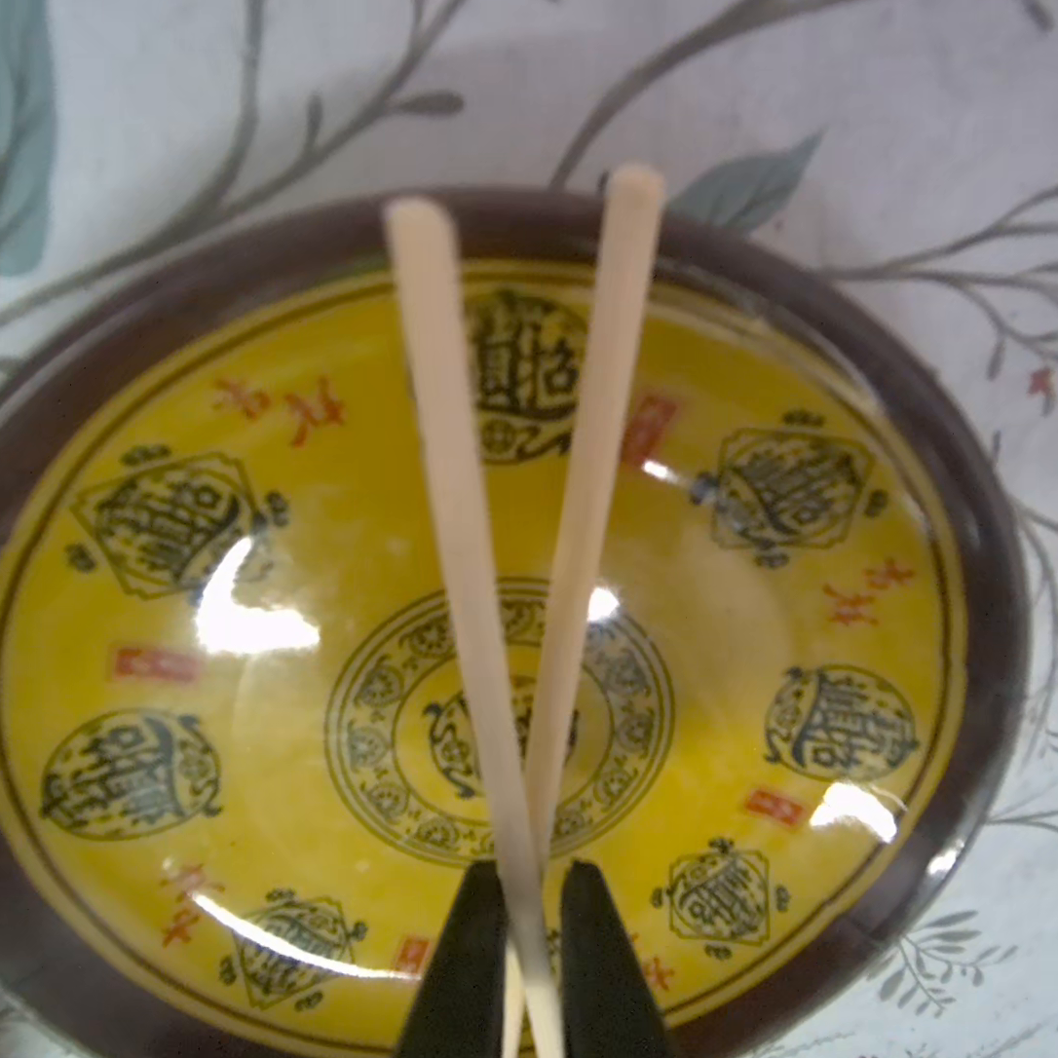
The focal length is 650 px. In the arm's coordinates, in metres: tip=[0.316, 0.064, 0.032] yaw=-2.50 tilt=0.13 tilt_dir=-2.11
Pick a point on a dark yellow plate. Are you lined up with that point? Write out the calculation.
Dark yellow plate: pixel (180, 785)
Where the gripper would land: (526, 822)
Offset right in the image ≈ -0.054 m
Offset up in the image ≈ 0.011 m
Image right, in the arm's axes = (cos(yaw), sin(yaw)) = (cos(-2.50), sin(-2.50)) = (-0.801, -0.598)
Image up, in the arm's axes = (-sin(yaw), cos(yaw)) = (0.598, -0.801)
Move = offset right × image right + offset up × image up = -0.054 × (-0.801, -0.598) + 0.011 × (0.598, -0.801) = (0.050, 0.023) m
Goal = tip + move = (0.316, 0.064) + (0.050, 0.023) = (0.366, 0.087) m
Distance to move = √(0.050² + 0.023²) = 0.055 m
Lined up (within 0.02 m)? 0.055 ≥ 0.02, so no
